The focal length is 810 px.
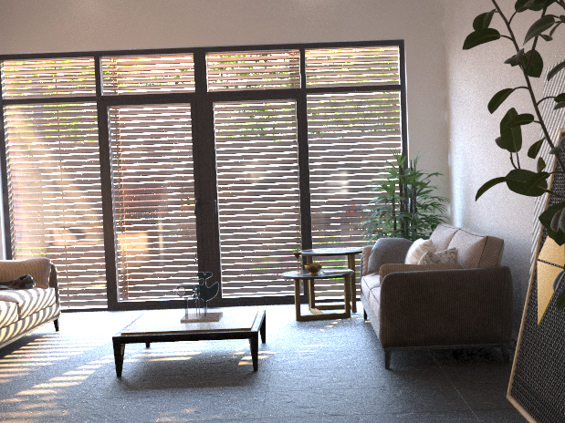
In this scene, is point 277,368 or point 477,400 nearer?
point 477,400

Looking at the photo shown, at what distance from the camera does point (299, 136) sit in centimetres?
907

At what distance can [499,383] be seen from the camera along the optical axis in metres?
5.13

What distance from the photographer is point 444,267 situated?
5767mm

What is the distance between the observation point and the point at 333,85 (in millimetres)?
9114

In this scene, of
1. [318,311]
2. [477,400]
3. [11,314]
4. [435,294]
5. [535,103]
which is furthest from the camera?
[318,311]

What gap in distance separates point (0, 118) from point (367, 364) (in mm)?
5450

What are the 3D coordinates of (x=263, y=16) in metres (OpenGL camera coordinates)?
(-0.21, 2.13, -8.94)

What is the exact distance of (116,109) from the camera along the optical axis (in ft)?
30.2

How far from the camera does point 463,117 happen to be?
26.3 feet

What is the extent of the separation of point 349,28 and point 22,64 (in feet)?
12.0

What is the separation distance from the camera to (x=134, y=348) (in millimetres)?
6869

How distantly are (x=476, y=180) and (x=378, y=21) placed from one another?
7.95ft

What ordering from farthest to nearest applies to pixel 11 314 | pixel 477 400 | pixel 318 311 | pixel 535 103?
pixel 318 311
pixel 11 314
pixel 477 400
pixel 535 103

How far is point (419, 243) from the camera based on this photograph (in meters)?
7.14

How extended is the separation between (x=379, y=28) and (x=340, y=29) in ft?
1.42

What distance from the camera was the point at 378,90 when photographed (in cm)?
905

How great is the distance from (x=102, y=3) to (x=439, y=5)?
12.1 feet

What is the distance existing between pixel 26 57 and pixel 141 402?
211 inches

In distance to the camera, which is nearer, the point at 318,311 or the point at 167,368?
the point at 167,368

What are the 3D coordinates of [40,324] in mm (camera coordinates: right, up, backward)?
(-2204, -1039, -7439)

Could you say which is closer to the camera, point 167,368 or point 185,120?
point 167,368

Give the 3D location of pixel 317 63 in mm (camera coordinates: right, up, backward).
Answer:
(393, 1663, -9114)
